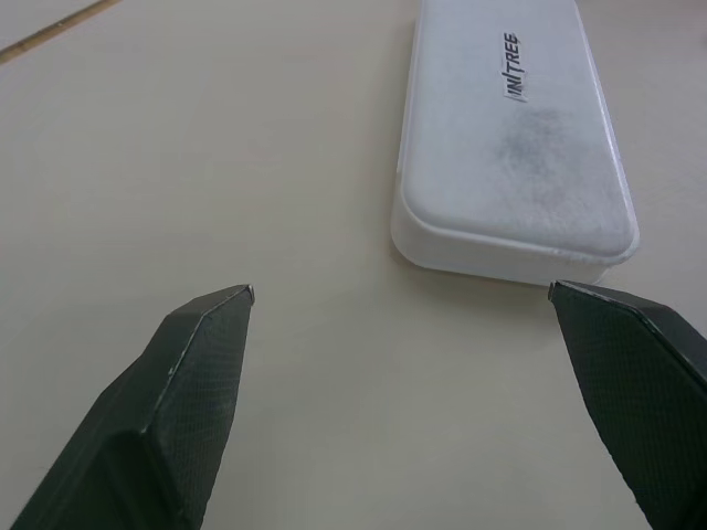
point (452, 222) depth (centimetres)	14
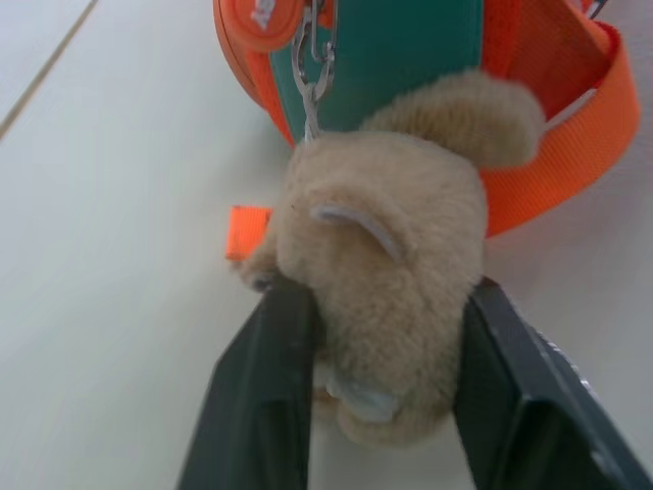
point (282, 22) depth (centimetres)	9
